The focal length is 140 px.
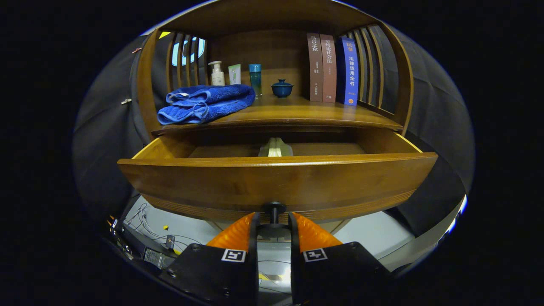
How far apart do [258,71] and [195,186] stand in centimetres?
41.4

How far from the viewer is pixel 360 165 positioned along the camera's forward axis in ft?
0.352

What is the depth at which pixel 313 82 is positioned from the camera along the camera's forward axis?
12.07 inches

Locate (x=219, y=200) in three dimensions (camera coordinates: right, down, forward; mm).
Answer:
(-61, 53, 138)

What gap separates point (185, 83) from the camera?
0.289 metres

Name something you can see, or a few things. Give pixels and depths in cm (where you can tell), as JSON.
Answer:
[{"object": "crumpled blue towel", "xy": [206, 103]}, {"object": "brown wooden drawer", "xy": [276, 178], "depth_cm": 11.6}, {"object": "small dark round knob", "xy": [274, 209], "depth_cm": 12.9}, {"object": "glossy wooden countertop", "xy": [297, 111], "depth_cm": 23.5}, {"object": "upright books", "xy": [333, 68], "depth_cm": 26.8}]

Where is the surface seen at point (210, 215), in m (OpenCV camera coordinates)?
(-0.078, 0.079, 0.143)

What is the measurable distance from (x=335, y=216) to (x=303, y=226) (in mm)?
56

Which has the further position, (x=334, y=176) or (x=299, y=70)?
(x=299, y=70)

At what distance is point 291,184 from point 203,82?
1.719 feet

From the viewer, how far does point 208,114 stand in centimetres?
18.8

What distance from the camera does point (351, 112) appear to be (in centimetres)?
24.1

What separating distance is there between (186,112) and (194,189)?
161 mm

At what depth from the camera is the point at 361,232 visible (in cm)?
67.7

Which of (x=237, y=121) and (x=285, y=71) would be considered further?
(x=285, y=71)

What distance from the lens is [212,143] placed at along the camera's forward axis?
34.2cm

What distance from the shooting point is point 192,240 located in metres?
0.671

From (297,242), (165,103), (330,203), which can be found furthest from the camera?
(165,103)
